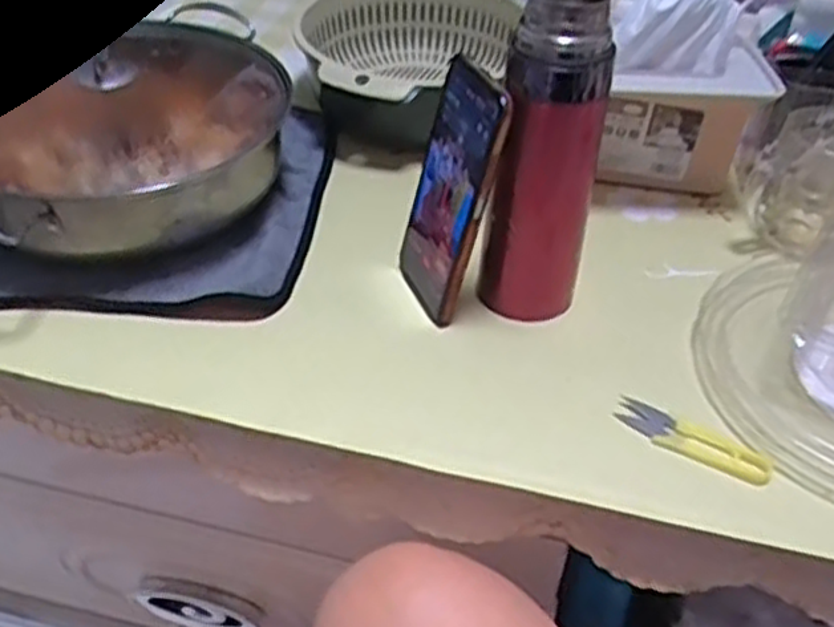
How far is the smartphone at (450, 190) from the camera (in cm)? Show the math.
Opposite edges: (488, 75), (424, 310)
Actual size across the view ≈ 15.9 cm
Size in pixels = sqrt((488 - 424)^2 + (310 - 75)^2) = 244 px
Focal length ≈ 890 px
Depth = focal length * actual size / size in pixels = 890 * 15.9 / 244 = 58.0 cm
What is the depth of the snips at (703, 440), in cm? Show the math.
Opposite edges: (615, 410), (771, 476)
Actual size across the view ≈ 10.1 cm
Size in pixels = sqrt((771 - 615)^2 + (476 - 410)^2) = 169 px
Depth = focal length * actual size / size in pixels = 890 * 10.1 / 169 = 53.2 cm
